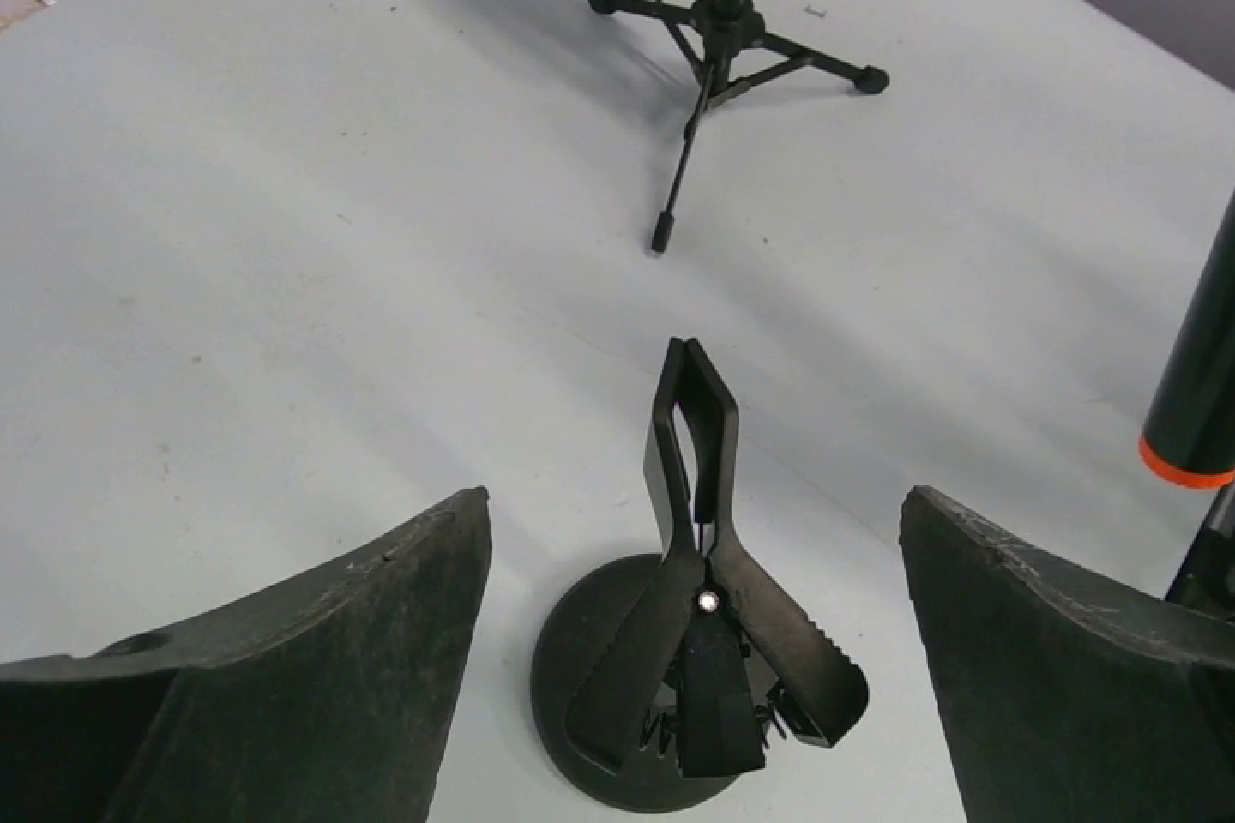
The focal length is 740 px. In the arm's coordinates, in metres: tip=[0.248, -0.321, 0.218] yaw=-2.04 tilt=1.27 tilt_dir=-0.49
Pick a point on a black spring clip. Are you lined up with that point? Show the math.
Black spring clip: pixel (698, 583)
Spot straight below the gripper: (695, 506)
Error right in the picture ≈ 0.000 m
Error up in the picture ≈ -0.018 m
Picture right, in the arm's axes = (cos(yaw), sin(yaw)) = (cos(-2.04), sin(-2.04)) = (-0.452, -0.892)
Picture up, in the arm's axes = (-sin(yaw), cos(yaw)) = (0.892, -0.452)
Move = error right × picture right + error up × picture up = 0.000 × (-0.452, -0.892) + (-0.018) × (0.892, -0.452) = (-0.016, 0.008) m
Target = tip + move = (0.248, -0.321) + (-0.016, 0.008) = (0.232, -0.313) m
Length of the move = √((-0.016)² + 0.008²) = 0.018 m
Lined up (within 0.02 m)? 0.018 < 0.02, so yes
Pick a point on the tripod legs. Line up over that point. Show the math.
Tripod legs: pixel (709, 71)
Spot straight below the gripper: (695, 506)
Error right in the picture ≈ 0.018 m
Error up in the picture ≈ 0.295 m
Picture right, in the arm's axes = (cos(yaw), sin(yaw)) = (cos(-2.04), sin(-2.04)) = (-0.452, -0.892)
Picture up, in the arm's axes = (-sin(yaw), cos(yaw)) = (0.892, -0.452)
Move = error right × picture right + error up × picture up = 0.018 × (-0.452, -0.892) + 0.295 × (0.892, -0.452) = (0.255, -0.149) m
Target = tip + move = (0.248, -0.321) + (0.255, -0.149) = (0.503, -0.470) m
Length of the move = √(0.255² + (-0.149)²) = 0.295 m
Already lined up (within 0.02 m)? 0.295 ≥ 0.02, so no
